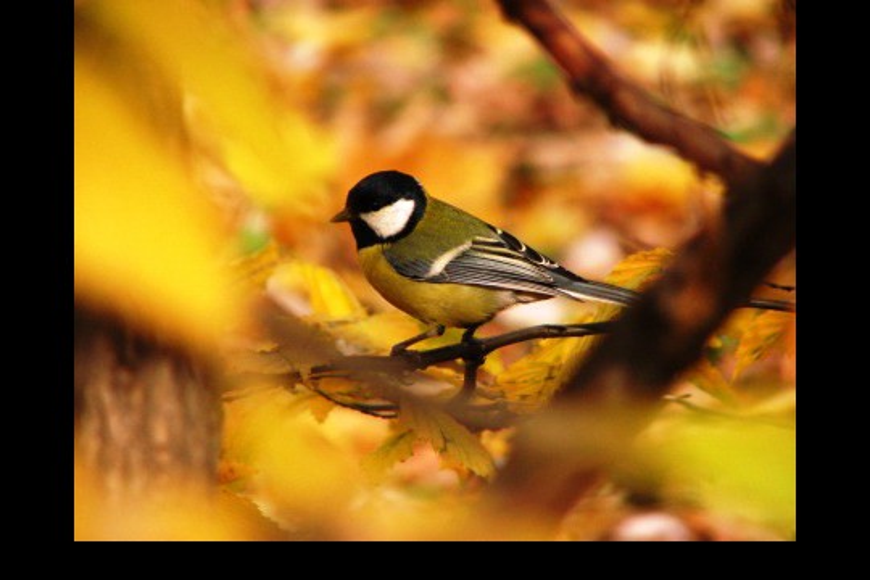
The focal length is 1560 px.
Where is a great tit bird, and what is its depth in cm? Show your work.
Pixel: (451, 258)
Edge pixels: (335, 216), (761, 306)
Size in pixels = √((761 − 335)² + (306 − 216)²) = 435 px
True size ≈ 16.1 cm
Depth = focal length × true size / size in pixels = 1560 × 16.1 / 435 = 57.7 cm
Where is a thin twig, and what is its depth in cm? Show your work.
Pixel: (459, 348)
Edge pixels: (311, 371), (611, 323)
Size in pixels = √((611 − 311)² + (371 − 323)²) = 304 px
True size ≈ 8.9 cm
Depth = focal length × true size / size in pixels = 1560 × 8.9 / 304 = 45.7 cm
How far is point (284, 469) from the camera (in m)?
0.49
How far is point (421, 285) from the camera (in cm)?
57.4
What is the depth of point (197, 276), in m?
0.29
